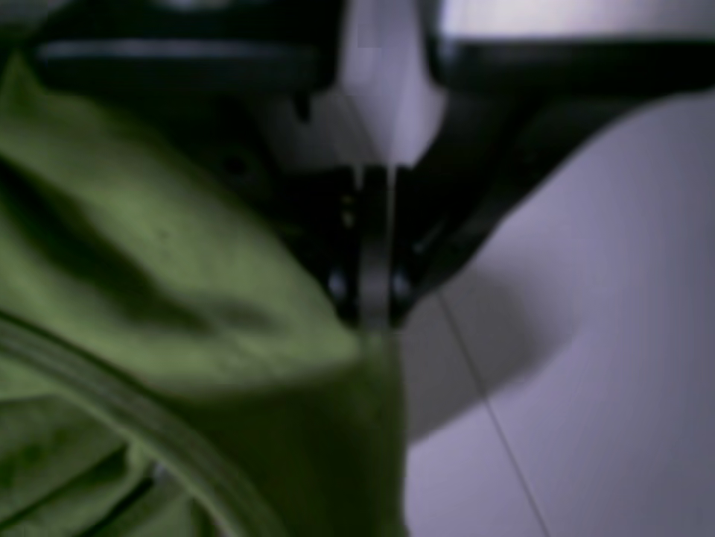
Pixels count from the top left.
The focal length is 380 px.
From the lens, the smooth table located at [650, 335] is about 7.2 inches away.
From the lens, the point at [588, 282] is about 6.8 inches away.
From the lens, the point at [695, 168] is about 7.7 inches away.
